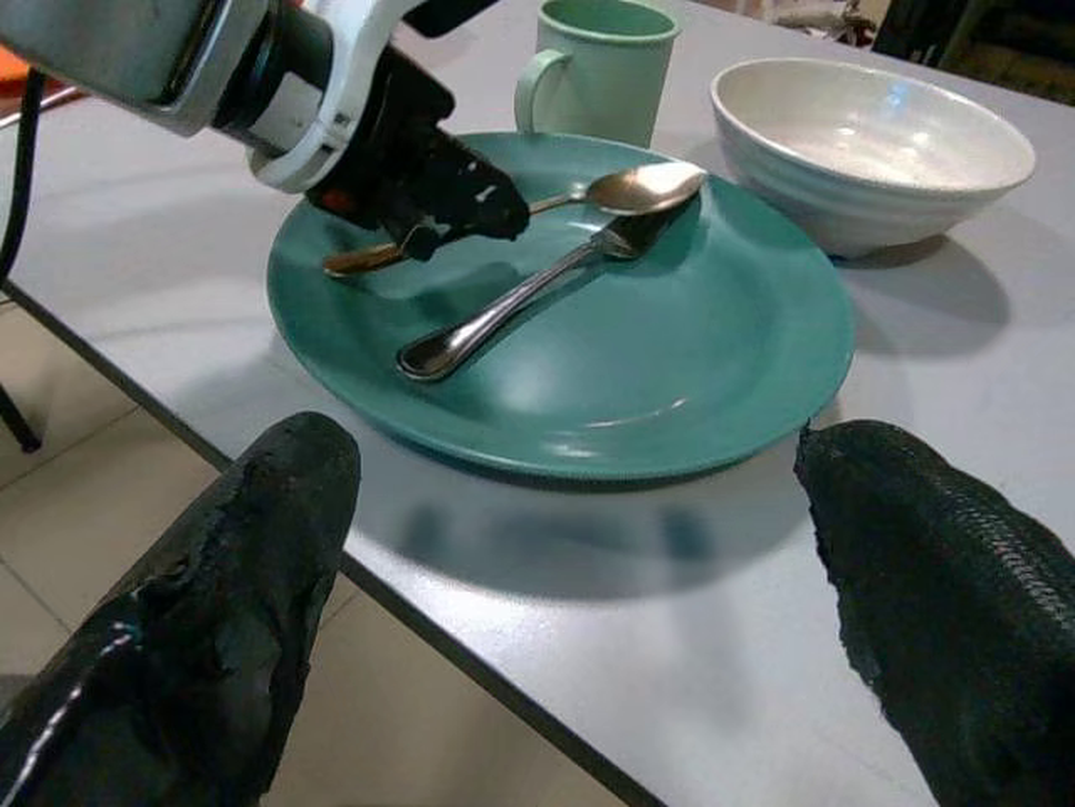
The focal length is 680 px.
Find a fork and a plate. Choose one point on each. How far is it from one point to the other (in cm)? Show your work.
Fork: pixel (513, 306), depth ≈ 27.5 cm
Plate: pixel (672, 372), depth ≈ 26.7 cm
Difference in the image plane ≈ 6.8 cm
Depth difference = 27.5 − 26.7 = 0.8 cm
Straight-line distance = √(difference in the image plane² + depth difference²) = √(6.8² + 0.8²) = 6.8 cm
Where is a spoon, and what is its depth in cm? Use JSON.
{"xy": [622, 189], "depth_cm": 32.8}
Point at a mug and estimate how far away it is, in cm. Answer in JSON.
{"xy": [605, 64], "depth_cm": 34.5}
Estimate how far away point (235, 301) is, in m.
0.286
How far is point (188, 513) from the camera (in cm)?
7.0
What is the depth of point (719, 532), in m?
0.220
